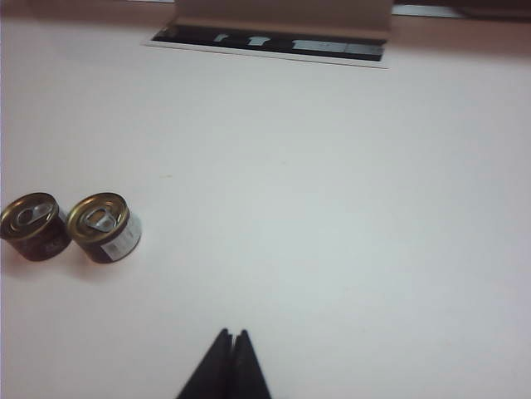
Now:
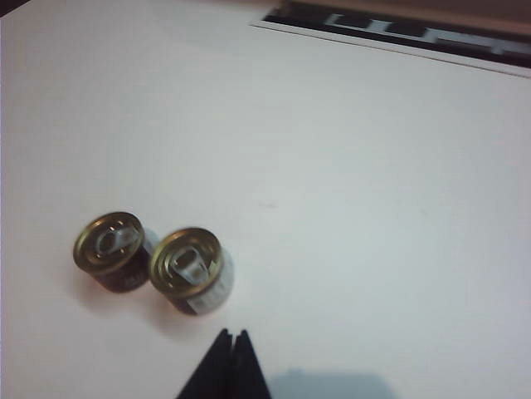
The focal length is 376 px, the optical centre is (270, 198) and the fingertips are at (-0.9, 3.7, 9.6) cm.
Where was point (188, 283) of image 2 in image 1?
[100, 231]
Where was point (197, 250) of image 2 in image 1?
[106, 208]
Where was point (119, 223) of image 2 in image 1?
[36, 201]
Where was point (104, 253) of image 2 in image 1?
[23, 225]
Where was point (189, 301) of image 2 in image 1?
[103, 246]
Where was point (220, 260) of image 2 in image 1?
[126, 212]
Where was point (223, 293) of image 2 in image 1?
[132, 241]
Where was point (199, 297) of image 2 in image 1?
[111, 241]
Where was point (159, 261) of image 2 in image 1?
[74, 220]
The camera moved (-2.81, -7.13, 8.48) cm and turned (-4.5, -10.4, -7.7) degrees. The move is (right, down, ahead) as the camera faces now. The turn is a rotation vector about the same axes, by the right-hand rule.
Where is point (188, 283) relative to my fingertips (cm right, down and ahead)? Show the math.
In image 1: (100, 231)
Lens distortion: small
Without the rotation = (100, 231) rotated by (4.5, 10.4, 7.7) degrees = (176, 183)
Disparity in y = 183 - 283 = -100 px
Pixels from centre = 183 - 198 = -15 px
Depth = (focal length × move down - pixels from centre × move ahead) / disparity = (376 × (-7.13) - (-15) × 8.48) / (-100) = (-2680.88 - (-127.2)) / (-100) = -2553.68 / (-100) = 25.5 cm
Right of the camera = (x - centre x) × depth / focal length = (188 - 270) × 25.5 / 376 = -5.6 cm
Down from the camera = (y - centre y) × depth / focal length = (283 - 198) × 25.5 / 376 = 5.8 cm
Offset = (right, down, depth) - fingertips = (-5.6, 5.8, 25.5) - (-0.9, 3.7, 9.6) = (-4.7, 2.1, 15.9) cm
Would closing now pinch that exact spot? no
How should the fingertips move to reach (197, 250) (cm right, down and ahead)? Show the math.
In image 1: (106, 208)
Lens distortion: small
Without the rotation = (106, 208) rotated by (4.5, 10.4, 7.7) degrees = (184, 162)
Disparity in y = 162 - 250 = -88 px
Pixels from centre = 162 - 198 = -36 px
Depth = (focal length × move down - pixels from centre × move ahead) / disparity = (376 × (-7.13) - (-36) × 8.48) / (-88) = (-2680.88 - (-305.28)) / (-88) = -2375.6 / (-88) = 27.0 cm
Right of the camera = (x - centre x) × depth / focal length = (197 - 270) × 27.0 / 376 = -5.2 cm
Down from the camera = (y - centre y) × depth / focal length = (250 - 198) × 27.0 / 376 = 3.7 cm
Offset = (right, down, depth) - fingertips = (-5.2, 3.7, 27.0) - (-0.9, 3.7, 9.6) = (-4.3, 0.0, 17.4) cm
Would closing now pinch that exact spot? no
